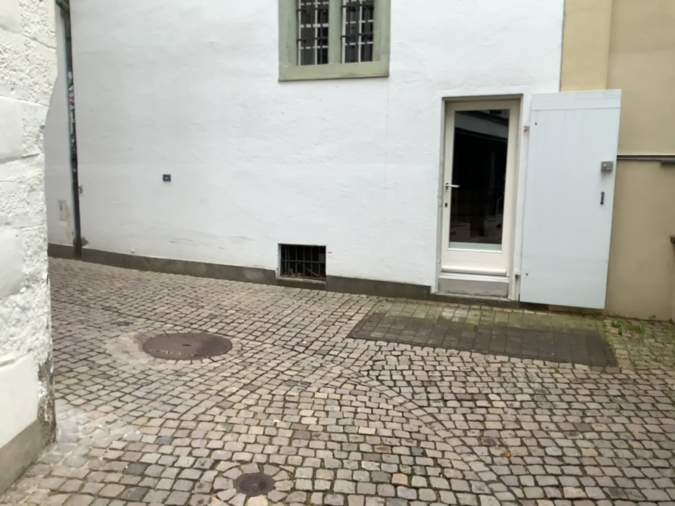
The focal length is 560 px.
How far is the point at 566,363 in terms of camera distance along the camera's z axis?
14.5 feet

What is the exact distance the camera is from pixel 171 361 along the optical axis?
4.24 m

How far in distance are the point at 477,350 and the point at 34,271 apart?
11.4ft

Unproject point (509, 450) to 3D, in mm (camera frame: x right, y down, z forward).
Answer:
(975, 1088, 3068)

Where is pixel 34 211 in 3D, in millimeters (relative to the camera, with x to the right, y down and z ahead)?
(-1454, -207, 2721)

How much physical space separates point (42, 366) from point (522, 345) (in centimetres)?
378

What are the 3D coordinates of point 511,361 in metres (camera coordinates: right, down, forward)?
(1.45, 0.87, 4.48)

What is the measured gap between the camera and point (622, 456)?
119 inches

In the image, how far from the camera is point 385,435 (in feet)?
10.6

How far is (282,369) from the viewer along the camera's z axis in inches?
167

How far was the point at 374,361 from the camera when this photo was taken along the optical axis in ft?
14.8

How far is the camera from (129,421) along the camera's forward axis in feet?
10.5

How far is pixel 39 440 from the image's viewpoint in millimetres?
2814

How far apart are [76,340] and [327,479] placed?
2.75m

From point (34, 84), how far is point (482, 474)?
9.54 ft

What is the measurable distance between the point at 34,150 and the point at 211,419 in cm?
176

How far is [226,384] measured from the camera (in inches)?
152
